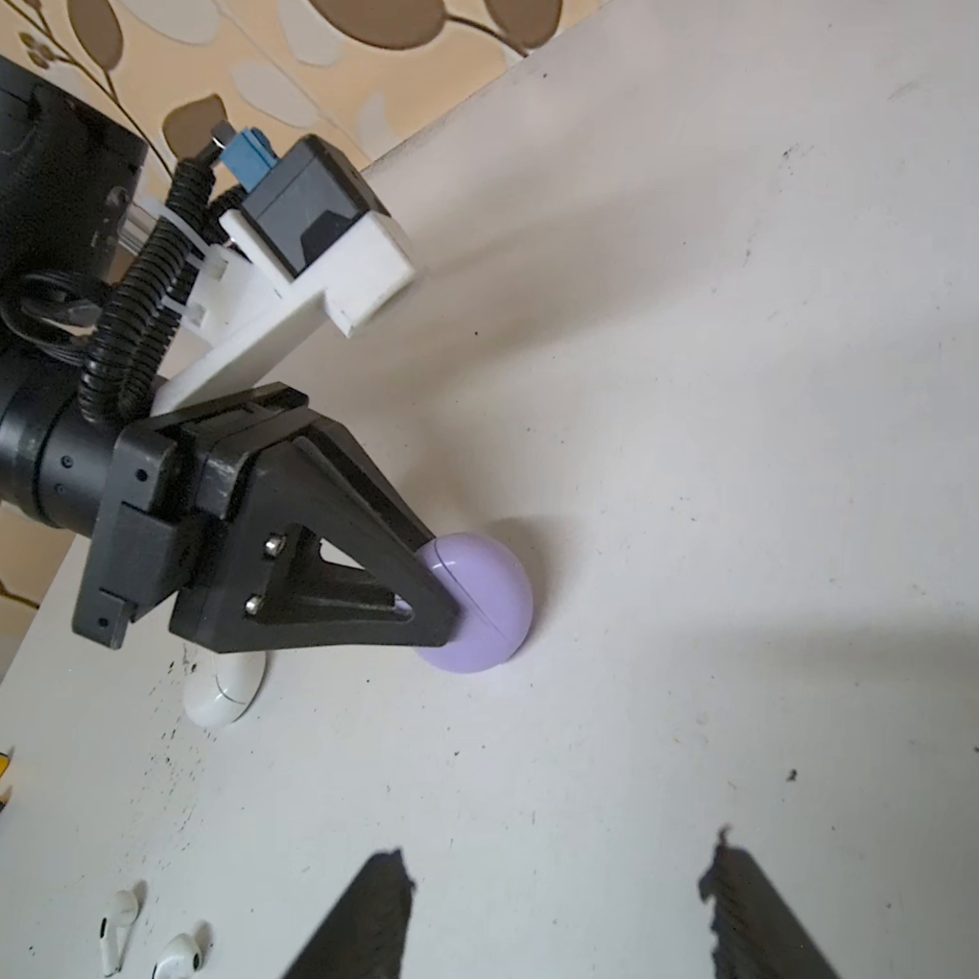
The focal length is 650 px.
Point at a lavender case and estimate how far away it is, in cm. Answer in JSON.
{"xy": [489, 600], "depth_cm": 22.7}
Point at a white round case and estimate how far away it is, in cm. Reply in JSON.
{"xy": [225, 693], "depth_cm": 31.9}
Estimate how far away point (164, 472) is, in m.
0.177
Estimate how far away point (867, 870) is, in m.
0.154
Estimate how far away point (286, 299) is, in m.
0.191
